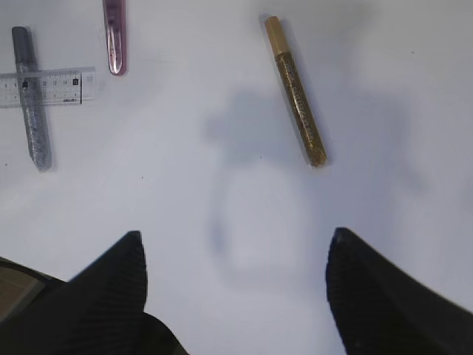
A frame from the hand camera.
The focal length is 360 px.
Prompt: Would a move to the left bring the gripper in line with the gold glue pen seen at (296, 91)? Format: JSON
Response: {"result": false}

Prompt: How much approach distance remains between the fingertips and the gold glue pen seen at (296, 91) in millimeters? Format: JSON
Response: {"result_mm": 192}

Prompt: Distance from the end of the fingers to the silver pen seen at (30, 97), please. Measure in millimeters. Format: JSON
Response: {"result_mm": 277}

